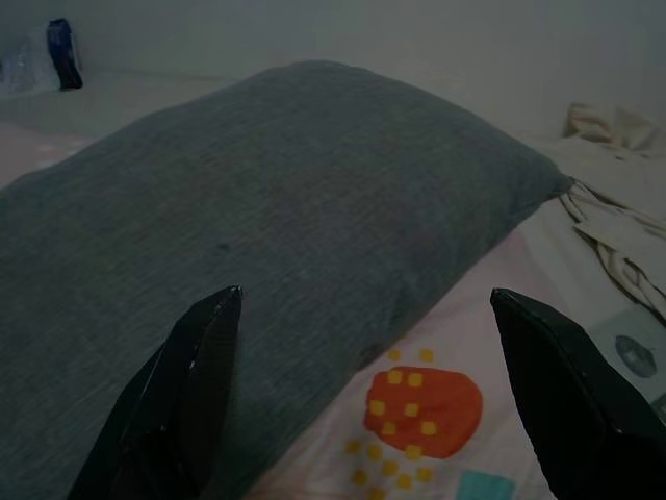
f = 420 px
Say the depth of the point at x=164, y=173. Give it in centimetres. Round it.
23cm
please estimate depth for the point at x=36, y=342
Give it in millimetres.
154mm
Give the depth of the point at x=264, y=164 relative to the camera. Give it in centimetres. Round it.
23cm
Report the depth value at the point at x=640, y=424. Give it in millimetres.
66mm
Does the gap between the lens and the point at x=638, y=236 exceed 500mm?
yes
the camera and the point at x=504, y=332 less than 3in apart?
no
